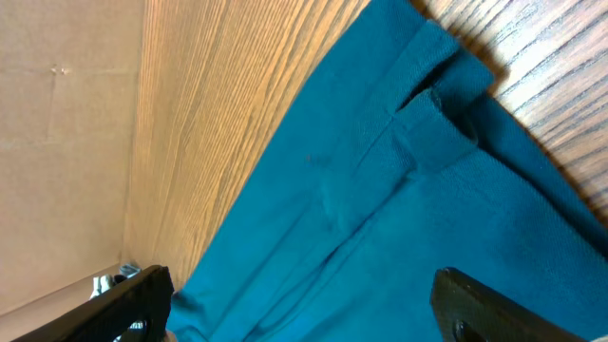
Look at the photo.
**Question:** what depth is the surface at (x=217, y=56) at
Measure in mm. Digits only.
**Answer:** 320

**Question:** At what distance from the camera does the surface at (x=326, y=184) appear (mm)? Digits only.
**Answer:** 237

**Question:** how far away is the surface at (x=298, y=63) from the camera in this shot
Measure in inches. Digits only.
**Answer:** 9.5

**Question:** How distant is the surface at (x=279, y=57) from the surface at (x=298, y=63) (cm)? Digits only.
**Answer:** 2.3

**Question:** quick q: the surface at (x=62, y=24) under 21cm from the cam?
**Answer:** No

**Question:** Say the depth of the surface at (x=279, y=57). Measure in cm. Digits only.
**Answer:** 25.4

